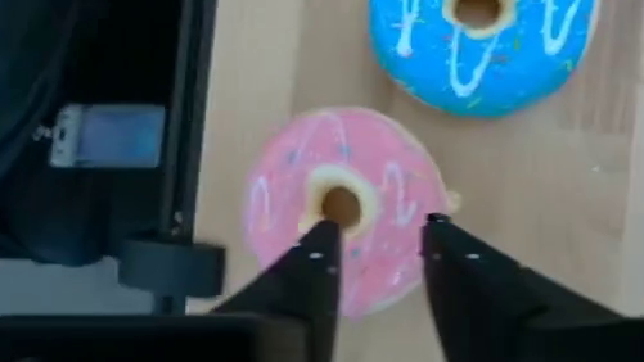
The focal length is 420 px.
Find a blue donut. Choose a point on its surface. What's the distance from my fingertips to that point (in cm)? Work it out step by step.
Where the fingertips would meet: pixel (381, 228), depth: about 10.9 cm
Blue donut: pixel (477, 72), depth: about 14.6 cm
Forward = object depth - fingertip depth = 14.6 - 10.9 = 3.7 cm
Right of the fingertips: about 3.7 cm
Down from the fingertips: about -4.9 cm
Straight-line distance = sqrt(forward^2 + right^2 + down^2) = sqrt(3.7^2 + 3.7^2 + (-4.9)^2) = 7.2 cm
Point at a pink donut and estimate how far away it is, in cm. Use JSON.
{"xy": [343, 148], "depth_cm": 15.7}
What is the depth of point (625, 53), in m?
0.159
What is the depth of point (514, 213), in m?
0.168
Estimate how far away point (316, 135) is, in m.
0.160
